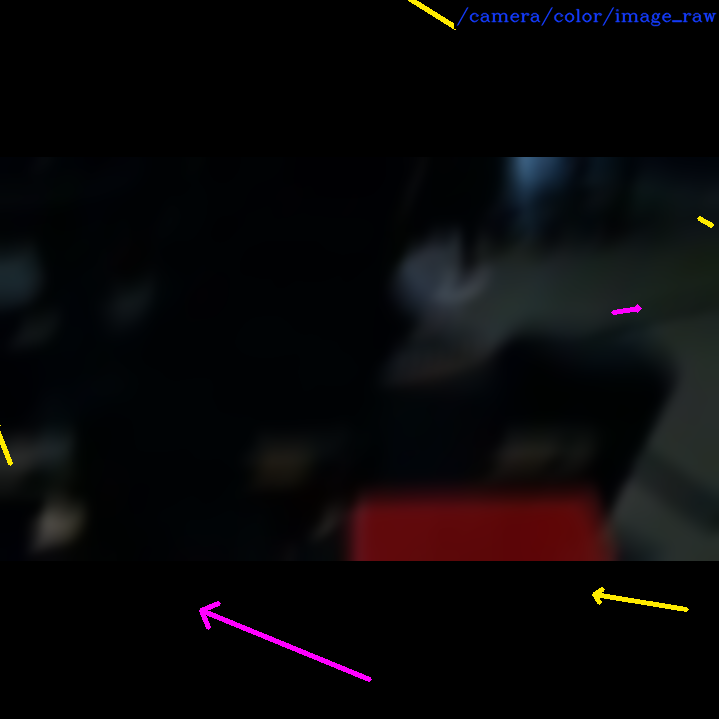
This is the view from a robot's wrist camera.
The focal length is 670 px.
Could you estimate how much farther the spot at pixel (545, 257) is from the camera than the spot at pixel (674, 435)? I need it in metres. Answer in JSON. {"result_m": 2.21}
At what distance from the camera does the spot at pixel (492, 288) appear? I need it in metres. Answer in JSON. {"result_m": 4.09}
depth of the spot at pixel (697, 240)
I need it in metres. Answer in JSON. {"result_m": 4.49}
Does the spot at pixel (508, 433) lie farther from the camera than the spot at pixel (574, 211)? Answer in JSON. {"result": false}
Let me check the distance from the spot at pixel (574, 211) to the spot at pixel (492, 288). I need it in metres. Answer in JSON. {"result_m": 1.40}
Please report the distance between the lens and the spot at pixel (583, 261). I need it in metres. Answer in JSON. {"result_m": 4.36}
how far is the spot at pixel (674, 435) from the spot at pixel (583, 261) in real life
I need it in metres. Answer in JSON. {"result_m": 2.23}
